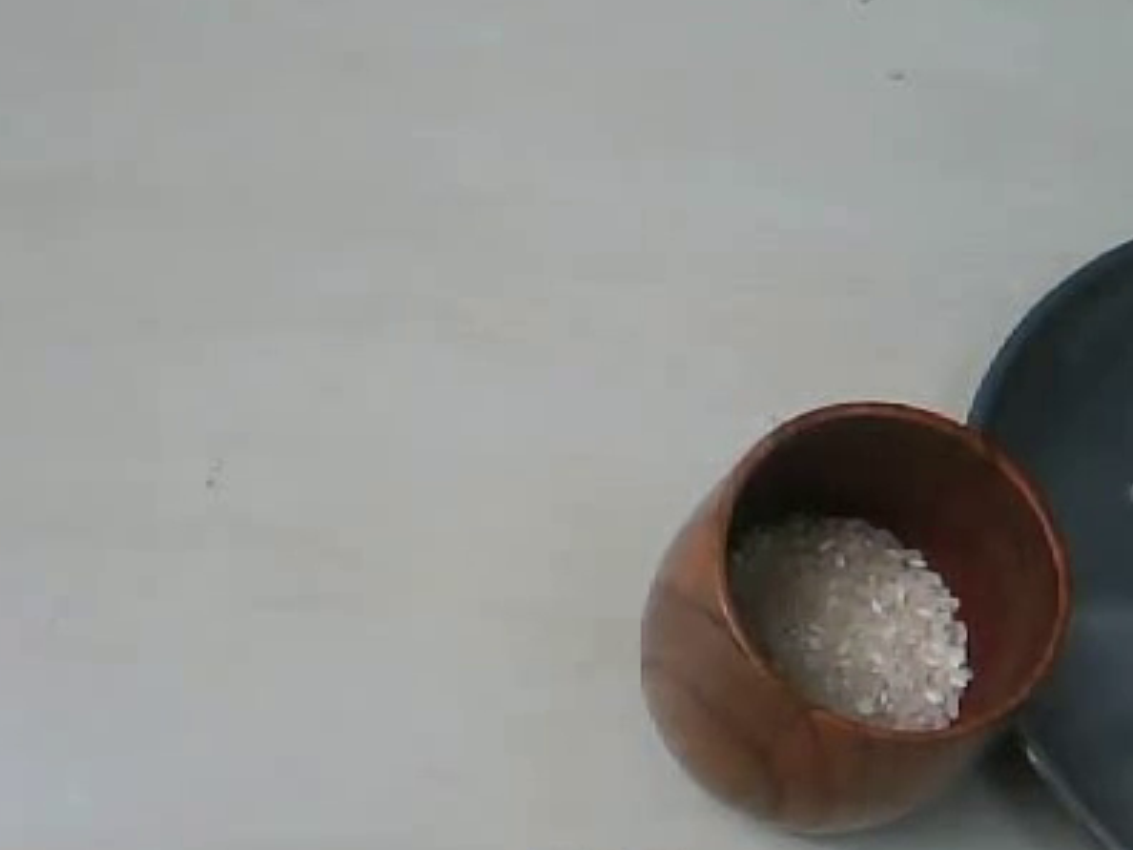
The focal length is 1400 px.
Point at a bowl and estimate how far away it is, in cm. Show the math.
Location: (802, 765)
Endpoints: (699, 783), (999, 453)
Span in the image = sqrt((999 - 699)**2 + (783 - 453)**2) = 446 px
True span ~ 8.7 cm
Distance from the camera = focal length * true span / span in the image = 1400 * 8.7 / 446 = 27.3 cm
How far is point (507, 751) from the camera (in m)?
0.309
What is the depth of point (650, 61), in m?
0.387
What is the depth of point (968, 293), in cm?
37.3
